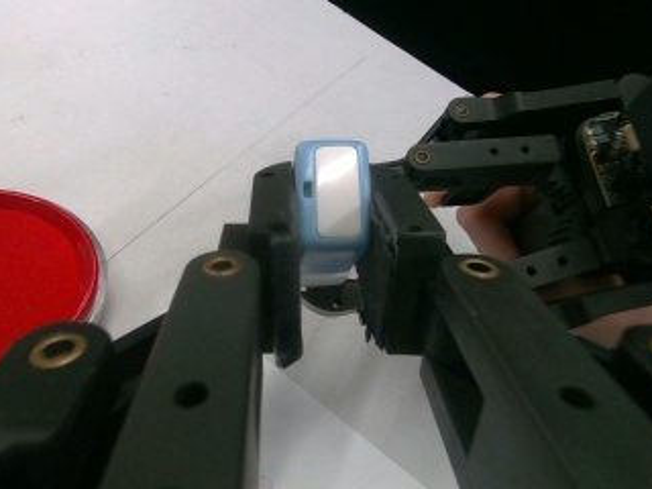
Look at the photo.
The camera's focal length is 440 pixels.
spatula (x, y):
No spatula visible
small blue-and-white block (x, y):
(331, 208)
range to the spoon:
Spoon not found
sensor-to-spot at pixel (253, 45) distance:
33.0 cm
